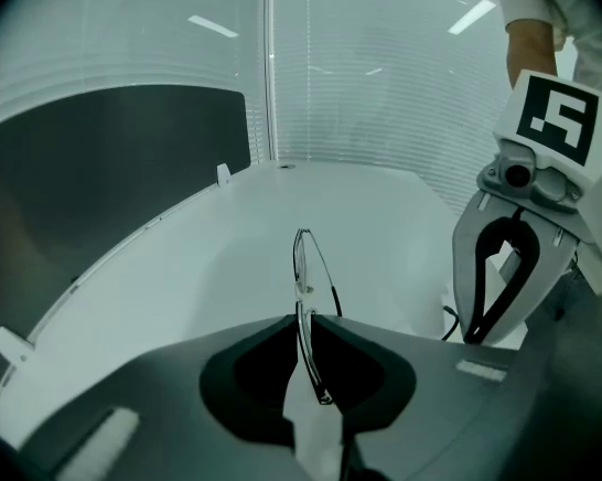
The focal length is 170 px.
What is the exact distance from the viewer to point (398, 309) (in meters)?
0.142

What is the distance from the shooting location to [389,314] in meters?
0.139

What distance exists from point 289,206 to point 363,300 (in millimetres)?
218

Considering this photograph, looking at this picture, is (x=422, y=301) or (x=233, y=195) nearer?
(x=422, y=301)

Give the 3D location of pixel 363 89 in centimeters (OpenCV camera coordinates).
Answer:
(23.2, -56.5, 46.8)

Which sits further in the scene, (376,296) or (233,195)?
(233,195)

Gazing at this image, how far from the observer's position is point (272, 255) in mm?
209

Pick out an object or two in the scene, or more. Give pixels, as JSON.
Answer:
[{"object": "glasses", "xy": [301, 265]}]

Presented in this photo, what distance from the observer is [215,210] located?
12.08 inches

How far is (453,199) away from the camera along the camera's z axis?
56.2cm

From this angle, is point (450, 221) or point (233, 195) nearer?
point (450, 221)

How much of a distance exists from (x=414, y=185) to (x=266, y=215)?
1.447ft

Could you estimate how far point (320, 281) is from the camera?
0.174m

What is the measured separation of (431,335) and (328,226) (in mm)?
195

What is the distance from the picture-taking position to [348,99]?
506 mm

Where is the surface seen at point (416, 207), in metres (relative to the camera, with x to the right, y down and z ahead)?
(0.246, -0.069, 0.309)

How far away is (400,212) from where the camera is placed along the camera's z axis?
0.962 ft

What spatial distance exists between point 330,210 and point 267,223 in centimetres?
11.8
